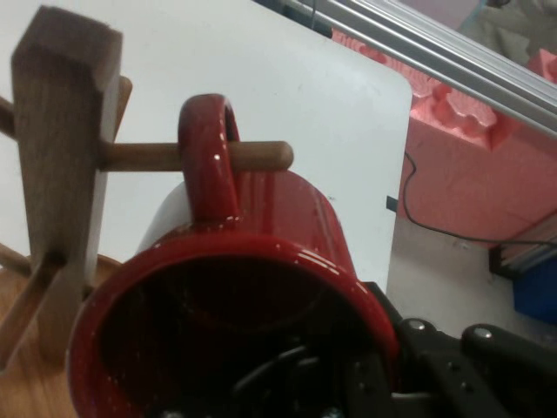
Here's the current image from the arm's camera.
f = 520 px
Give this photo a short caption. Red mug hanging on a wooden mug tree
Estimate the distance that separates the horizontal wooden peg at (253, 156) and point (532, 258). Answer in a sentence. As the crow flies, the horizontal wooden peg at (253, 156) to point (532, 258) is 129.6 centimetres.
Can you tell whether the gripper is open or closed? No, it's mostly hidden
Give the depth of the horizontal wooden peg at (253, 156) relative to the camera. Answer in a sentence. The distance between the lens and the horizontal wooden peg at (253, 156) is 15.8 centimetres.
I'd like the distance from the camera to the square-cut upright post at (63, 131). Answer in a sentence. The distance between the camera and the square-cut upright post at (63, 131) comes out to 15.0 centimetres.
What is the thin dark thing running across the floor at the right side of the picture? It is a black cable.
